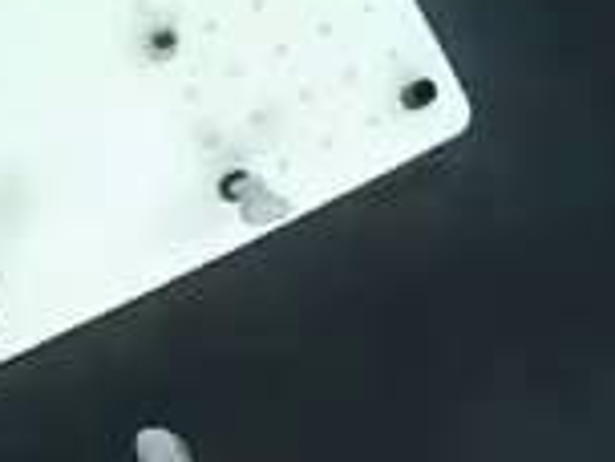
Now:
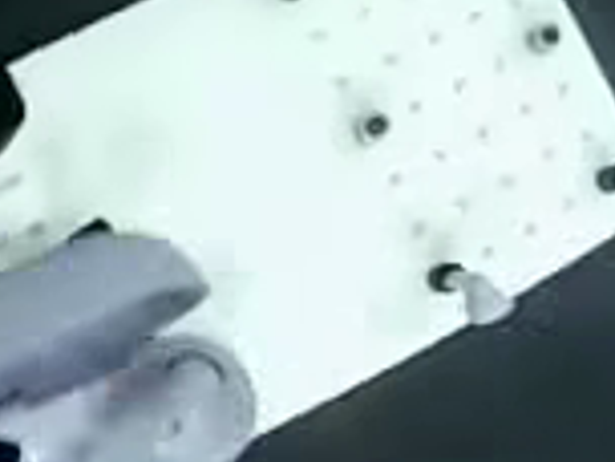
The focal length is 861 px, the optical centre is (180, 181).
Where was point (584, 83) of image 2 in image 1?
[390, 4]
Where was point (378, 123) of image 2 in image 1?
[169, 39]
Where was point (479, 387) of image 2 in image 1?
[272, 303]
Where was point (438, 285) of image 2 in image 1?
[226, 194]
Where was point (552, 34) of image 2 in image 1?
out of view
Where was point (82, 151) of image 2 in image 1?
out of view
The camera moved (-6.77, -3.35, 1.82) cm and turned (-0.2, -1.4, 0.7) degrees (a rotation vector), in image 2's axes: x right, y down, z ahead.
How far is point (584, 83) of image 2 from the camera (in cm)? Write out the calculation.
Same point in image 1: (390, 4)
Lens distortion: too large to triangulate
Estimated depth ≈ 31.0 cm
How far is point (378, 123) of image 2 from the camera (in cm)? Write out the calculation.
Same point in image 1: (169, 39)
Lens distortion: small
Without the rotation = (169, 39) rotated by (0.2, 1.4, -0.7) degrees = (188, 36)
Parallax in x = 188 − 378 = -190 px
Pixels from centre = 188 − 180 = 8 px
Depth = (focal length × move right − pixels from centre × move ahead) ÷ parallax = (861 × (-6.77) − 8 × 1.82) ÷ (-190) = (-5828.97 − 14.56) ÷ (-190) = -5843.53 ÷ (-190) = 30.8 cm
